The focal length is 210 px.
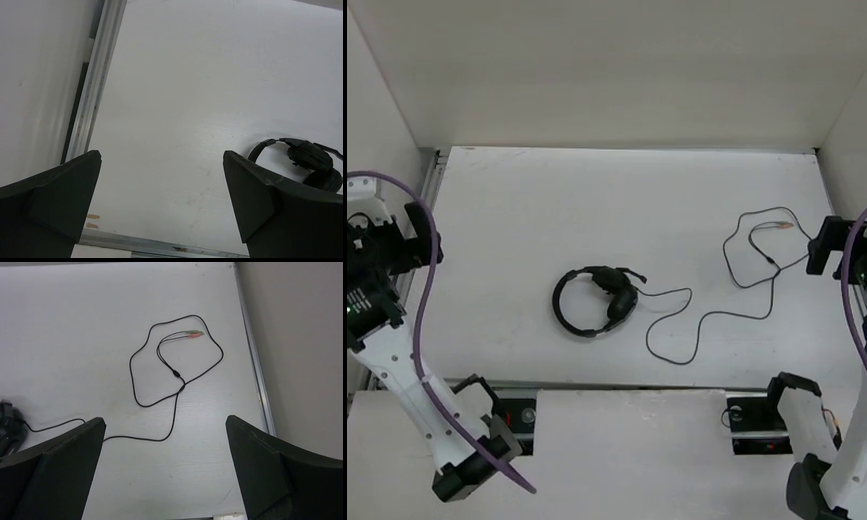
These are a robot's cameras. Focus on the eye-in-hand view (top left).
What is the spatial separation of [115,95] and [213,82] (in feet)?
0.815

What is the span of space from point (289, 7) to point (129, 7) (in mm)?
462

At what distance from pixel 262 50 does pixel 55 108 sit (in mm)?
538

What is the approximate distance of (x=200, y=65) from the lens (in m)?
0.541

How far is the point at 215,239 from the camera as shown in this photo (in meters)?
0.454

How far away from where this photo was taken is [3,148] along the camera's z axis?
1.010 feet

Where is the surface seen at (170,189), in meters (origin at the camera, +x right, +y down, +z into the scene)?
(-0.005, 0.127, 0.470)

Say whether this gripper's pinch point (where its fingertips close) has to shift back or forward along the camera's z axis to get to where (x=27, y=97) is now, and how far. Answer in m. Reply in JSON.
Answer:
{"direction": "forward", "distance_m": 0.199}

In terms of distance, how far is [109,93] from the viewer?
19.94 inches

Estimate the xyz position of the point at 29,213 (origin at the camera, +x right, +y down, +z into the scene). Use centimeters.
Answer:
(-5.1, 2.8, 7.3)

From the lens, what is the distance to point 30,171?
383mm

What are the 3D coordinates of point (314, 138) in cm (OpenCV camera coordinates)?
(35.6, 1.7, 52.2)

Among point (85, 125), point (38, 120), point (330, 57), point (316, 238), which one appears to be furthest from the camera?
point (330, 57)

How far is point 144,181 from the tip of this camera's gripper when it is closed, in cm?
33.8

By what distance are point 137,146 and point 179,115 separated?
124 mm

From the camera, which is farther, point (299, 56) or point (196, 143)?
point (299, 56)

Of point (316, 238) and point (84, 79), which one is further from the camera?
point (84, 79)

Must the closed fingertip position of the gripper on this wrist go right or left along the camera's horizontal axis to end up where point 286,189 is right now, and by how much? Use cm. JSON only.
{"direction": "right", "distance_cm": 4.9}

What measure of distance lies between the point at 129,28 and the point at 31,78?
29.3 cm

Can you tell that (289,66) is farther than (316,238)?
Yes

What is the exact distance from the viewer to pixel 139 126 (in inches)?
19.47

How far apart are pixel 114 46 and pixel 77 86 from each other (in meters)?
0.139

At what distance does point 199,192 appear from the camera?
0.473 meters

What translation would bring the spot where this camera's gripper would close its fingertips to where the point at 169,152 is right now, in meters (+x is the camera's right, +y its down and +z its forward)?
(-0.002, 0.032, 0.338)

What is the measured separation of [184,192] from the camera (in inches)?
18.53

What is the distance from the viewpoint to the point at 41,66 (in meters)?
0.378

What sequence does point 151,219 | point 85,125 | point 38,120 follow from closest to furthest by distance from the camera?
point 38,120, point 151,219, point 85,125
